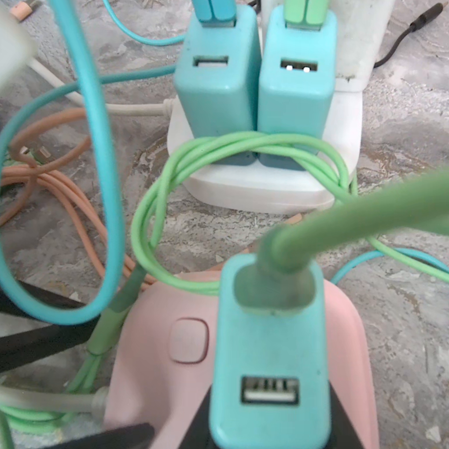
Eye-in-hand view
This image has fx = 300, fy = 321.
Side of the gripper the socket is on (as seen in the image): right
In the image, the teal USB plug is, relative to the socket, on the left.
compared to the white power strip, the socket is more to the right in this shot.
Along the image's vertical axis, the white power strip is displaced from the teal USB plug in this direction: up.
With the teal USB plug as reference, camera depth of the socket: farther.
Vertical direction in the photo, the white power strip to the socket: down.
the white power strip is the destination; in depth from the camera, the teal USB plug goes farther
